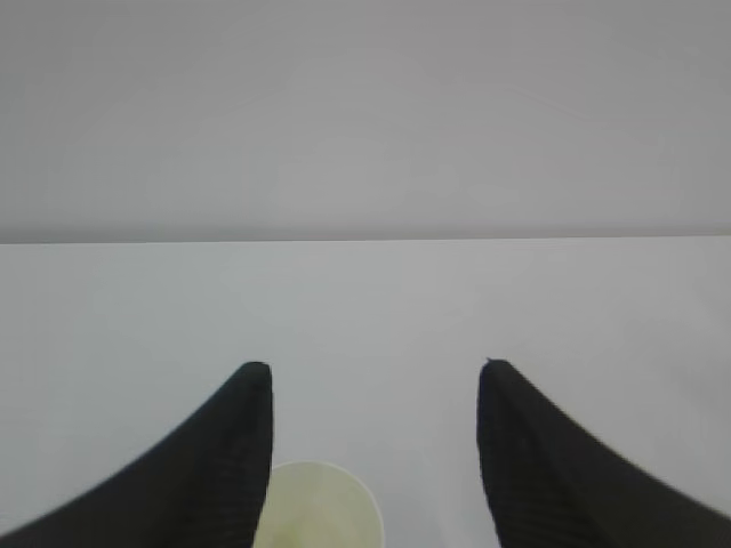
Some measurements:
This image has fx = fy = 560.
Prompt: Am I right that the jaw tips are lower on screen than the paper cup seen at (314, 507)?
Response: No.

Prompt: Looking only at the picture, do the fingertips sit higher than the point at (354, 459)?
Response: Yes.

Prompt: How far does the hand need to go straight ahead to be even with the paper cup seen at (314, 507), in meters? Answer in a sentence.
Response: Measured along the approach axis, the fingertips are short of the paper cup seen at (314, 507) by 0.111 meters.

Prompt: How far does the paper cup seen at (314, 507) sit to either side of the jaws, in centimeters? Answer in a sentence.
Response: To line the gripper up with the paper cup seen at (314, 507), it needs to move 2.8 centimeters to the left.

